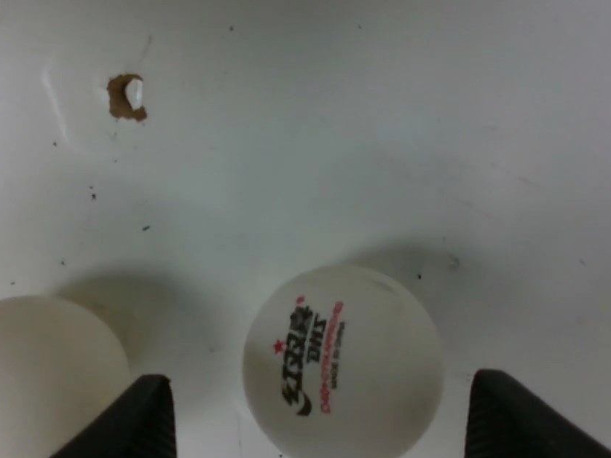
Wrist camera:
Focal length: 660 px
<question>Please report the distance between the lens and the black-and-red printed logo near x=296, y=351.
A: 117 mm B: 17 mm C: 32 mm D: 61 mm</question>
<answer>A</answer>
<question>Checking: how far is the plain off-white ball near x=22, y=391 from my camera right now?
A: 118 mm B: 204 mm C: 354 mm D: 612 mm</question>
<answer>A</answer>
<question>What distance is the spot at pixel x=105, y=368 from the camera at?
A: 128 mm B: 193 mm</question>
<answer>A</answer>
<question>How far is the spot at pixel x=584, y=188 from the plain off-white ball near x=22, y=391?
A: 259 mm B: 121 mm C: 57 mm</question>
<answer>B</answer>
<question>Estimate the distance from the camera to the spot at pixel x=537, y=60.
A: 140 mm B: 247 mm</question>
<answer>A</answer>
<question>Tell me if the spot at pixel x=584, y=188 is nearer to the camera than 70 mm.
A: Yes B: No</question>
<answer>B</answer>
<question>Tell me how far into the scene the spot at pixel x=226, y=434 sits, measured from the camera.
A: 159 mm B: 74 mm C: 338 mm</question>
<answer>A</answer>
